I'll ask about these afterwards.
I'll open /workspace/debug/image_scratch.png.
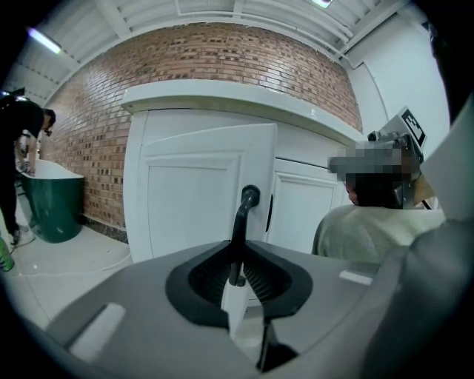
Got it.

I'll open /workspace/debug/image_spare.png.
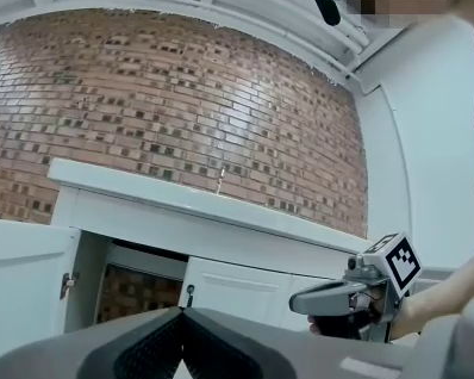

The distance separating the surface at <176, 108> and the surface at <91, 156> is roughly 54.9cm.
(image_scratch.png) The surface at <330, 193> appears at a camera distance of 28.0cm.
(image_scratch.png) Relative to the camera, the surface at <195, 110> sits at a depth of 22.2cm.
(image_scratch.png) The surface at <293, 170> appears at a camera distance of 26.1cm.
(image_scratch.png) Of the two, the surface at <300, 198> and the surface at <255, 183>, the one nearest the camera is the surface at <255, 183>.
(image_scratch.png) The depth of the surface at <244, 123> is 23.8cm.
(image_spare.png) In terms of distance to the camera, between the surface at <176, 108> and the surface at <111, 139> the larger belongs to the surface at <176, 108>.
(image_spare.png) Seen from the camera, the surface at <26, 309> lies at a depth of 11.6cm.
